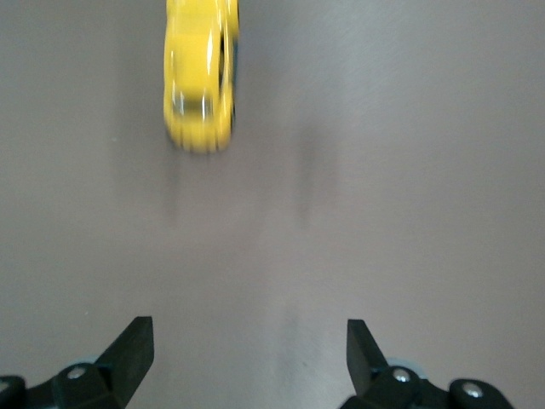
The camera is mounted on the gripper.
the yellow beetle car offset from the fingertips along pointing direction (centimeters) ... 2.9
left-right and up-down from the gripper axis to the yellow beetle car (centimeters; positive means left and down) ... 2.8, -14.7
